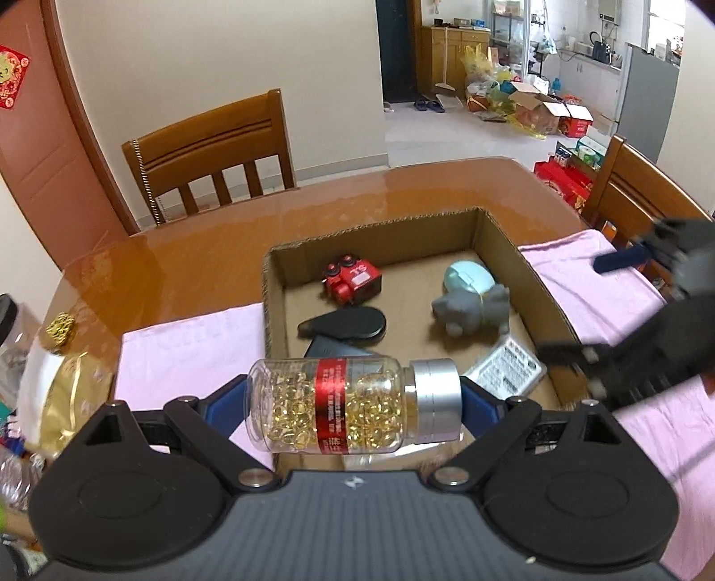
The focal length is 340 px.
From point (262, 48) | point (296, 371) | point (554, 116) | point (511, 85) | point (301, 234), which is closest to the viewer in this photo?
point (296, 371)

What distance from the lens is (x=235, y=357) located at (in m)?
0.34

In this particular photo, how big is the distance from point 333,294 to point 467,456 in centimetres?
29.0

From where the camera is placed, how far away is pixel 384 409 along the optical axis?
4.69 inches

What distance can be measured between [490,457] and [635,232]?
2.011ft

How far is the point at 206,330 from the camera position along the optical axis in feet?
1.19

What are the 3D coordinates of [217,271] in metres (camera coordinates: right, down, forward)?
(-0.187, -0.037, 0.429)

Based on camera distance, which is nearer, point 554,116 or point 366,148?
point 366,148

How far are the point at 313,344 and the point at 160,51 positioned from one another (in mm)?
1903

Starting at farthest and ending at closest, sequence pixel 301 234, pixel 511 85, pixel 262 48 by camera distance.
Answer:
pixel 511 85, pixel 262 48, pixel 301 234

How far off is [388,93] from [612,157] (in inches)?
138.53

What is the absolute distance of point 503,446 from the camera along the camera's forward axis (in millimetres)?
66

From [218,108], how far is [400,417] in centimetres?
75.8

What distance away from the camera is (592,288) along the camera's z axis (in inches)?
13.80

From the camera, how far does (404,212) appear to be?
481 mm

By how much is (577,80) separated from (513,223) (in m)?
4.40

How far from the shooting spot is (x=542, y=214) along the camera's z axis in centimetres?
46.0

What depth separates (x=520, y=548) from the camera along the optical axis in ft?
0.12

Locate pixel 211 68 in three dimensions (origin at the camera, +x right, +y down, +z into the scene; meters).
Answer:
(-0.772, -1.250, 1.362)

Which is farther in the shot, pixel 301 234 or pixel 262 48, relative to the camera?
pixel 262 48

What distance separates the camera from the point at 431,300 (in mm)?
350

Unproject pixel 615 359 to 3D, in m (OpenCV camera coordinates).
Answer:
(0.121, 0.028, 0.117)

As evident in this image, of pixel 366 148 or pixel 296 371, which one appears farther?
pixel 366 148
